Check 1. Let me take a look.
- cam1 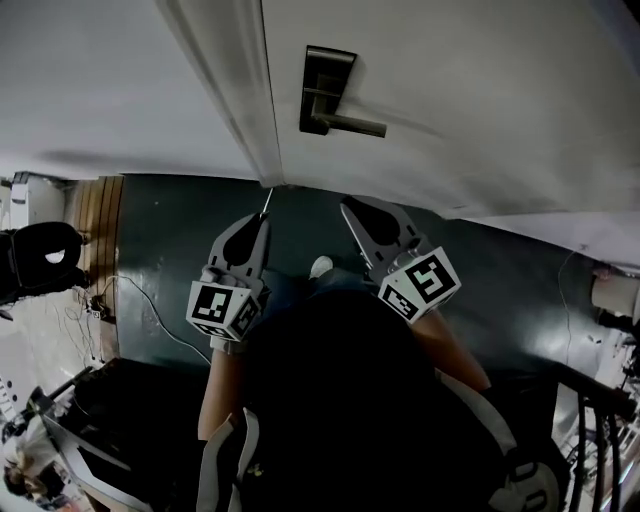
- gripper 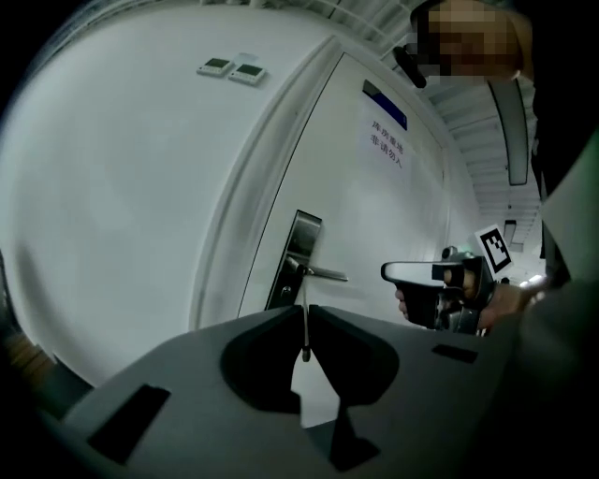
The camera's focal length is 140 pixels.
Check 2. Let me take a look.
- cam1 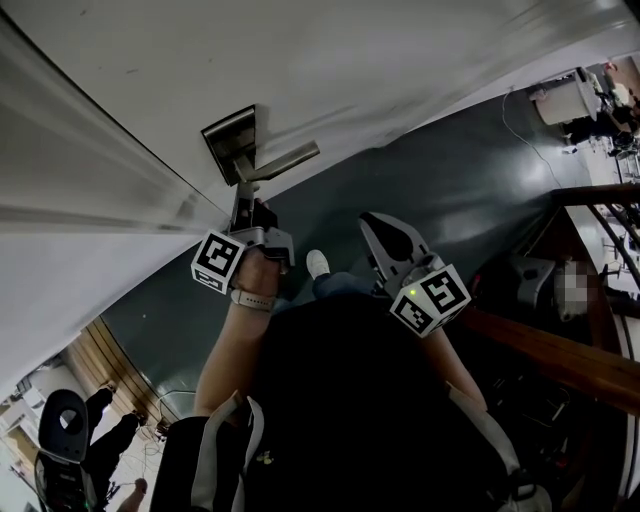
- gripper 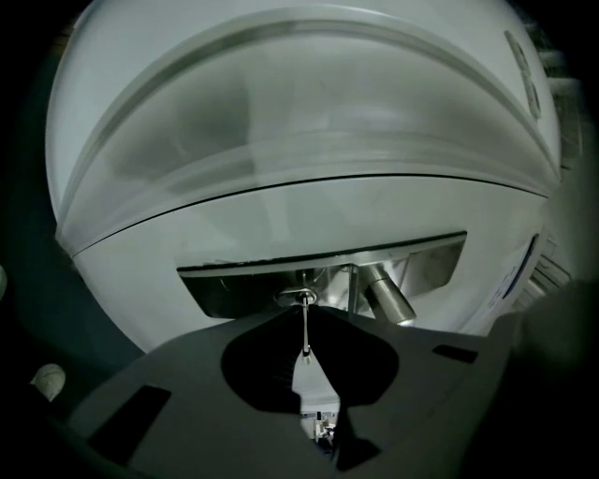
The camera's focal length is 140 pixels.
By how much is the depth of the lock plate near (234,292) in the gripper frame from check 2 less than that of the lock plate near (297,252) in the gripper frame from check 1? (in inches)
8.6
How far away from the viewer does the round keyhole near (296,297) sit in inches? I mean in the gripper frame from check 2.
4.9
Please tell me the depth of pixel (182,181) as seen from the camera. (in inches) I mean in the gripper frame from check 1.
9.3
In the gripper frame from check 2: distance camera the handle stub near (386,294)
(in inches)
4.4
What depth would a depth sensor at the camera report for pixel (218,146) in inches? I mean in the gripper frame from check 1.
10.1
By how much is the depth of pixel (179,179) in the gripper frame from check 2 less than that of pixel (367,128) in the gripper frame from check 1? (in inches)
12.4
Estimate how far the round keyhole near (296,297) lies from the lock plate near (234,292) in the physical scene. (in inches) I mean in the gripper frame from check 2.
2.2
